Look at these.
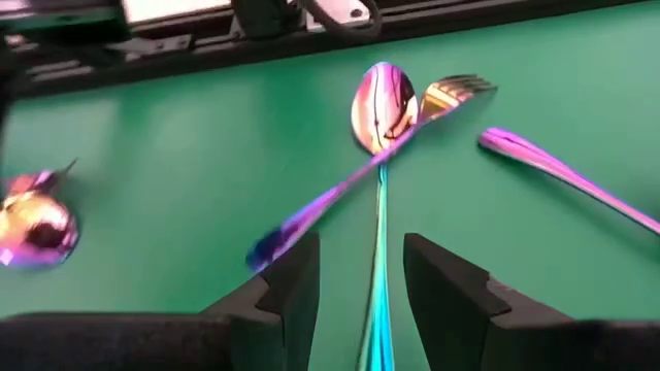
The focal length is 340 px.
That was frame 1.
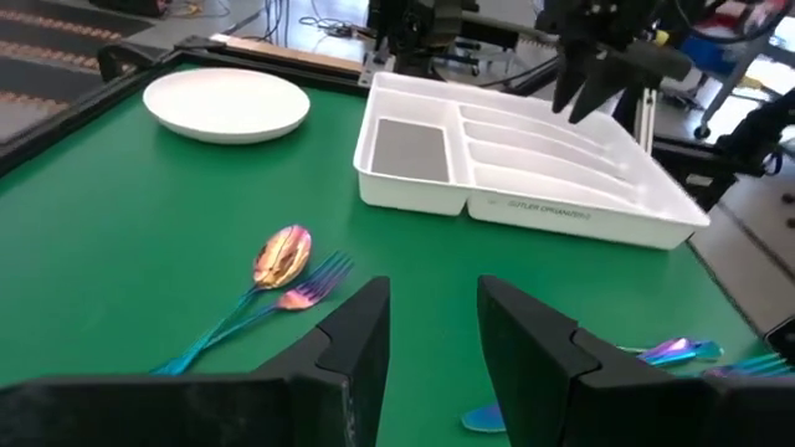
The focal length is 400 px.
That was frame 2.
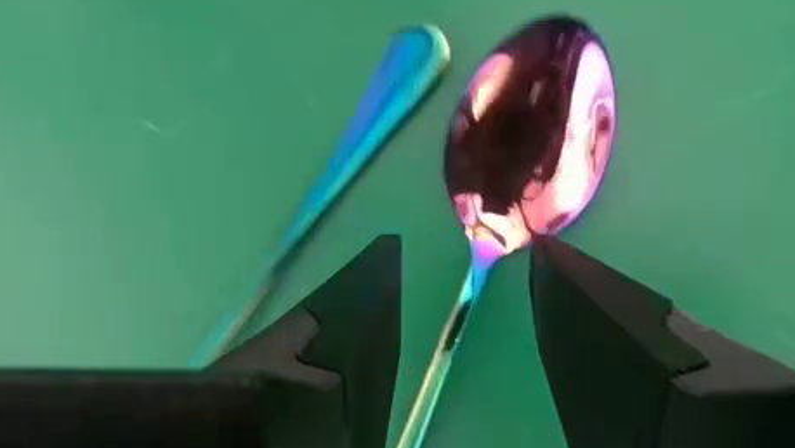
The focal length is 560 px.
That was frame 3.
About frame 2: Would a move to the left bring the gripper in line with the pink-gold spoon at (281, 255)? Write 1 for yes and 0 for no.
1
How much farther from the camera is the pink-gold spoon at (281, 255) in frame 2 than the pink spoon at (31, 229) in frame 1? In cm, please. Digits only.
13.0
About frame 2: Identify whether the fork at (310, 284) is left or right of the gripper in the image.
left
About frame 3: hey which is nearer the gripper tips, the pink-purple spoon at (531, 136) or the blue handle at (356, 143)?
pink-purple spoon
